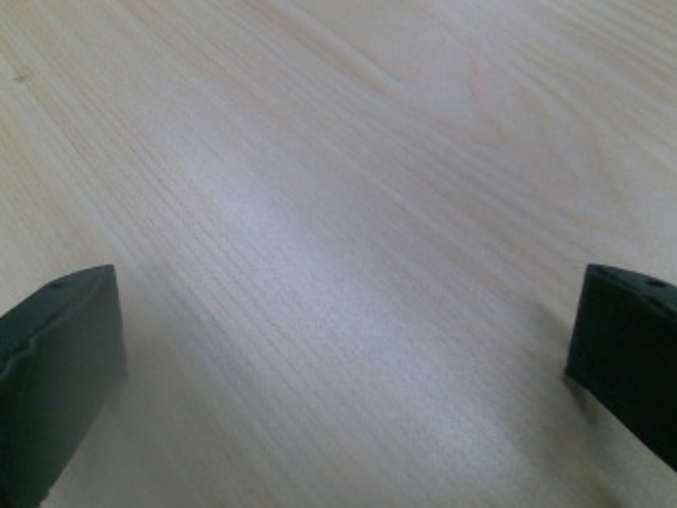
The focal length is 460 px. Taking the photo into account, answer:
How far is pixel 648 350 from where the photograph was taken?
2.83 inches

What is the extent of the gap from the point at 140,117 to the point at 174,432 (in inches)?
3.38

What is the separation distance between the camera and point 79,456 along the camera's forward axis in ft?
0.284

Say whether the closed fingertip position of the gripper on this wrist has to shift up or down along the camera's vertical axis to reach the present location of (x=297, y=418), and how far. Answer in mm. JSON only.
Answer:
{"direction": "down", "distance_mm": 27}

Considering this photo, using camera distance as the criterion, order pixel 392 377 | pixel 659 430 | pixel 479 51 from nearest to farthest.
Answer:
pixel 659 430, pixel 392 377, pixel 479 51

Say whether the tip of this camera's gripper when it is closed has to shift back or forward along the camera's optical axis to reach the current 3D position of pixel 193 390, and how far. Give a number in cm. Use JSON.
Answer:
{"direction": "back", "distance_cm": 1.9}

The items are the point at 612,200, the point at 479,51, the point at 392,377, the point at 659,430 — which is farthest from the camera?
the point at 479,51

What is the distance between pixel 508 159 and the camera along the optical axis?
0.407 feet

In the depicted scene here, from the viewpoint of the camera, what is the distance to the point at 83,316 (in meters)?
0.069

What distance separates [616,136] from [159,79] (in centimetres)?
12.9

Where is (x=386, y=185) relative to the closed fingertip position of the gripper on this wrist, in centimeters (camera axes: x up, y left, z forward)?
(2.4, -1.2, 0.6)

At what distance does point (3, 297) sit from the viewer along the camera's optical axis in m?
0.100

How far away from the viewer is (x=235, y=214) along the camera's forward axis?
4.44 inches

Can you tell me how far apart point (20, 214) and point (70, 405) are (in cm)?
6.8

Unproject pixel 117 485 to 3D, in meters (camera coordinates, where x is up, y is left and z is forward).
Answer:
(-0.044, 0.042, 0.085)

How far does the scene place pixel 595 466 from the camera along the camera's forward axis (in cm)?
9.1

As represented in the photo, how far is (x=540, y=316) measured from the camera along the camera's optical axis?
105 mm

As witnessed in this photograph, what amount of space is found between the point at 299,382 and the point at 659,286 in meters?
0.065

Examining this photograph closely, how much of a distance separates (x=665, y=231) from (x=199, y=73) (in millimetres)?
131

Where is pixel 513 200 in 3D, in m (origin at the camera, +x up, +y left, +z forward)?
(0.013, -0.043, 0.118)

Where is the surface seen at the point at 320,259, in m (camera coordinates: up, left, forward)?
(-0.001, 0.004, 0.108)

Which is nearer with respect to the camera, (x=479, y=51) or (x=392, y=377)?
(x=392, y=377)

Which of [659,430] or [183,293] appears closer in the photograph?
[659,430]

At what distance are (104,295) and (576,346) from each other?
0.282 feet

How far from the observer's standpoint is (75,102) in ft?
0.418

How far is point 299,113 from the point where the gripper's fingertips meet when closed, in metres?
0.050
